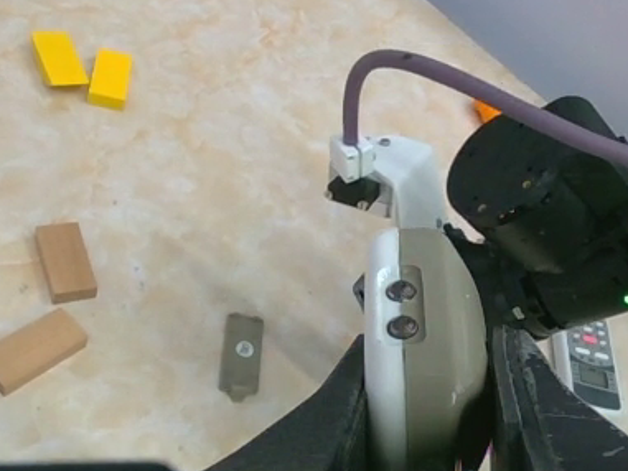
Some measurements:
distance camera point <182, 422>
Don't use digits.
four hundred thirty-seven millimetres

Checking: how far is point <315, 79> from the grey remote control at <424, 330>? Don't use digits.
five hundred seventy-one millimetres

I'd like the distance from the camera to the grey remote control at <424, 330>. Don't use digits.
one hundred sixteen millimetres

